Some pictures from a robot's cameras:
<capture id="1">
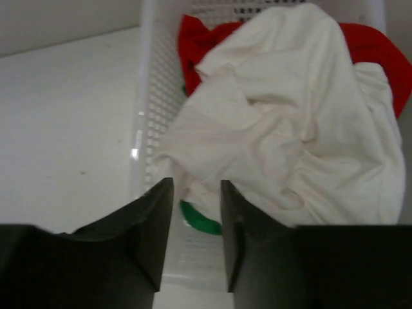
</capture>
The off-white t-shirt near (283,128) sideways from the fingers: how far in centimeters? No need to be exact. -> 9 cm to the right
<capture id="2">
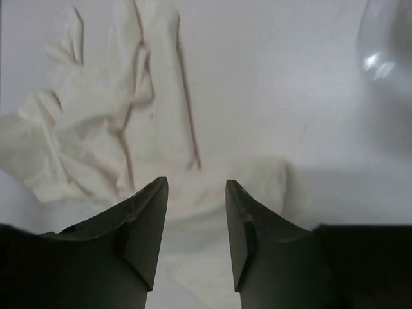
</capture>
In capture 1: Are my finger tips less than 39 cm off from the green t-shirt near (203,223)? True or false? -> True
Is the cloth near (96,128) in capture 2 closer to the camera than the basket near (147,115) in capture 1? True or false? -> False
